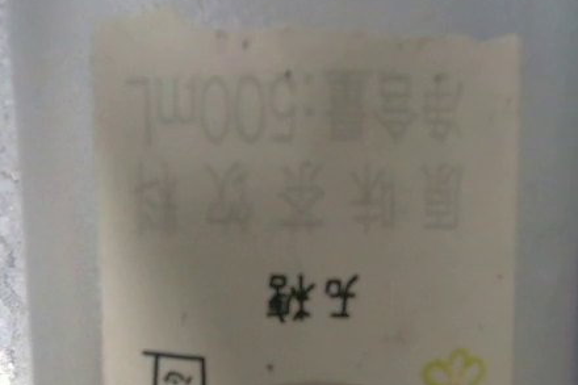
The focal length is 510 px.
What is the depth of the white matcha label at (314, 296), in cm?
5.2
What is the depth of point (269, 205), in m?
0.05
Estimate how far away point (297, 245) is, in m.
0.05
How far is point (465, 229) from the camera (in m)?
0.05
